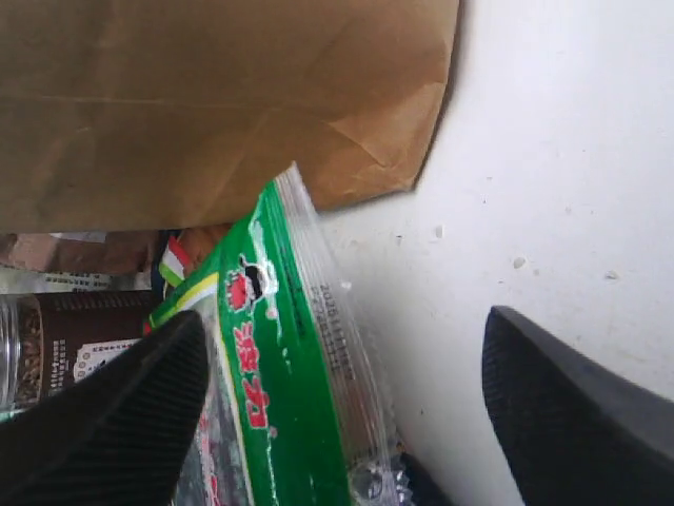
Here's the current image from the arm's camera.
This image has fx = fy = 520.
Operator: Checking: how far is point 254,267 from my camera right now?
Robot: around 15.0 cm
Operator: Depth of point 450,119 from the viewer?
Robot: around 20.9 cm
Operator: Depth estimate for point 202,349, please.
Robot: around 11.9 cm
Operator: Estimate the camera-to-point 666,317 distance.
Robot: around 14.7 cm
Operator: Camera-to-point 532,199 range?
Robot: around 18.0 cm
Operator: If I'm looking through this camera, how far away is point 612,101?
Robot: around 16.2 cm
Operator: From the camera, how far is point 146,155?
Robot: around 18.3 cm
